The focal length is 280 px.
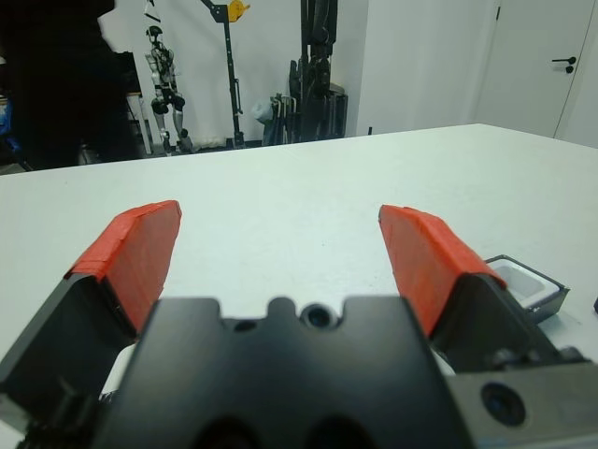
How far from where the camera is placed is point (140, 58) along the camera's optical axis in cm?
286.1

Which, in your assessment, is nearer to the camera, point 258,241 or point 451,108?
point 258,241

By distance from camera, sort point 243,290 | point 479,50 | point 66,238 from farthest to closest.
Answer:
point 479,50 → point 66,238 → point 243,290

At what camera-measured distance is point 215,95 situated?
9.787 ft

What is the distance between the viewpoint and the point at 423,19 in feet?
6.737

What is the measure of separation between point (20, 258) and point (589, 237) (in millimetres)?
539

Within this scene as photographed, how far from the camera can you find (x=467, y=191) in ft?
1.106

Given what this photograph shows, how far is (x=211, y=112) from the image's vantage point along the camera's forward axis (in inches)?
120.69

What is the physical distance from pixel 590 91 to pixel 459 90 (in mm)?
966

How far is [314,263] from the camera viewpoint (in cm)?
24.1

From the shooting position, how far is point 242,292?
0.215m

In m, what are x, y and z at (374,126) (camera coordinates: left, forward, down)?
(-0.803, 2.426, -0.936)

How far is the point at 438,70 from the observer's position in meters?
2.231

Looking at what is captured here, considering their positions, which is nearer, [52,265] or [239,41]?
[52,265]

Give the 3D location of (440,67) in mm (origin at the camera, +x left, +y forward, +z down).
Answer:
(-1267, 2219, -1330)

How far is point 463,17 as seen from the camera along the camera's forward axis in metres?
2.045

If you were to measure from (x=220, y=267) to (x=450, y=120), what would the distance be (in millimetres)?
2850

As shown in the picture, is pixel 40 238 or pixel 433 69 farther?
pixel 433 69

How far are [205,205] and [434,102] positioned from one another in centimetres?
265.6

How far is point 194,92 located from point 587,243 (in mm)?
3331

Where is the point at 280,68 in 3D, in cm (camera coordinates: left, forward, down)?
(0.4, 292.1, -173.0)

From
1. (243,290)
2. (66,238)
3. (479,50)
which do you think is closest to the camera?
(243,290)

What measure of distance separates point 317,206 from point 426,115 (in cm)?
258.8
